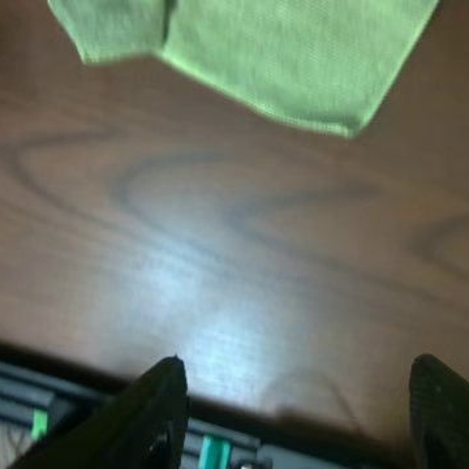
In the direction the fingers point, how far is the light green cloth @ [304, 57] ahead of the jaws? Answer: 0.245 meters
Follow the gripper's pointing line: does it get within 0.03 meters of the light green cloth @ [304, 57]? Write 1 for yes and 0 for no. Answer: 0
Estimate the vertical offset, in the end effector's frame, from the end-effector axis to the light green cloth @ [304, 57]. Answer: up 0.060 meters
